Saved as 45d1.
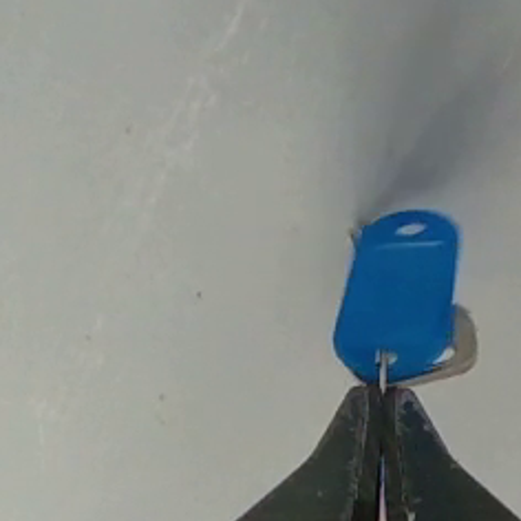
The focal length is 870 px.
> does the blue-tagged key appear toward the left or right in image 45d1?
Right
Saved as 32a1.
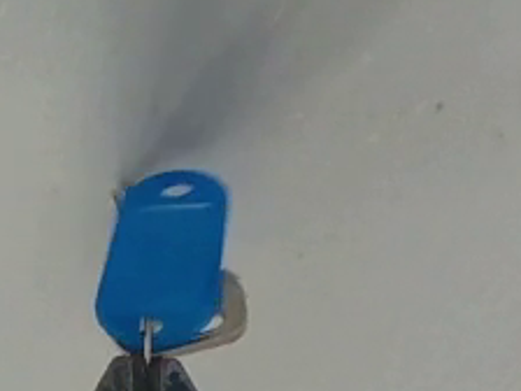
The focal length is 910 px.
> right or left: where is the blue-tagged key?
Left
